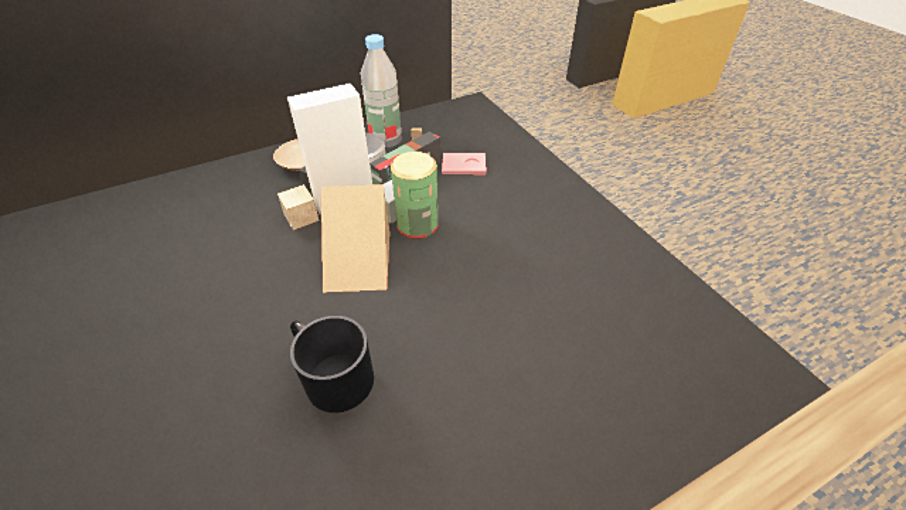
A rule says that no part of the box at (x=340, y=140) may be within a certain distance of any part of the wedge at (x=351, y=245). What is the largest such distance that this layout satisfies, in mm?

39

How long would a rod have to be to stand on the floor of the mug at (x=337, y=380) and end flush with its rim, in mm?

73

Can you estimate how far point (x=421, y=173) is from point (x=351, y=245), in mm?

143

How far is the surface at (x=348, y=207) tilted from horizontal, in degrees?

39

